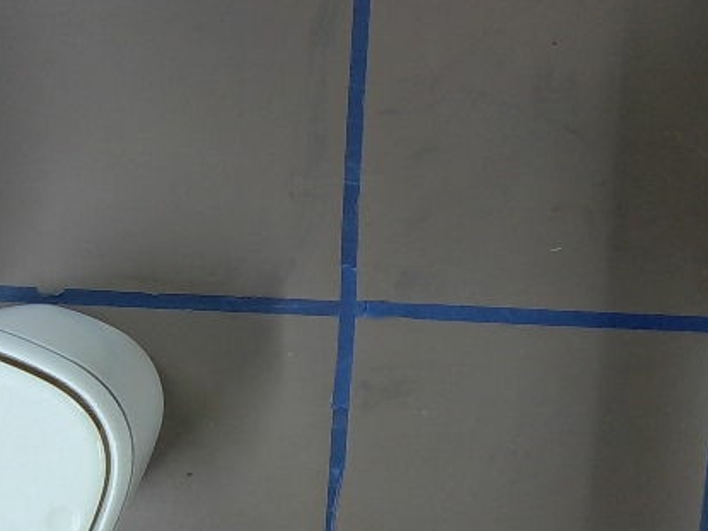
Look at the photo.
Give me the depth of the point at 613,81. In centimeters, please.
Roughly 47.8 centimeters.
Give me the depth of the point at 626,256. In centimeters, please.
Roughly 48.8 centimeters.
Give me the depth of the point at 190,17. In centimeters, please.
Roughly 46.0 centimeters.
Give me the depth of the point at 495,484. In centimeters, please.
Roughly 49.6 centimeters.
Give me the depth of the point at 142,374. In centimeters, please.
Roughly 42.8 centimeters.
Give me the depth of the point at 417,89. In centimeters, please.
Roughly 47.2 centimeters.
